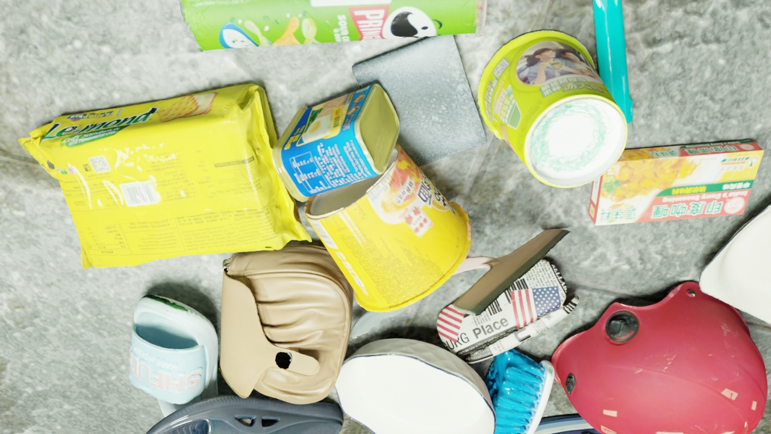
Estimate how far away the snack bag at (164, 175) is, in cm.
52.7
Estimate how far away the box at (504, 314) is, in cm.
65.7
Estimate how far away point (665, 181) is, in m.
0.557
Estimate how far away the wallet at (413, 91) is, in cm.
52.6
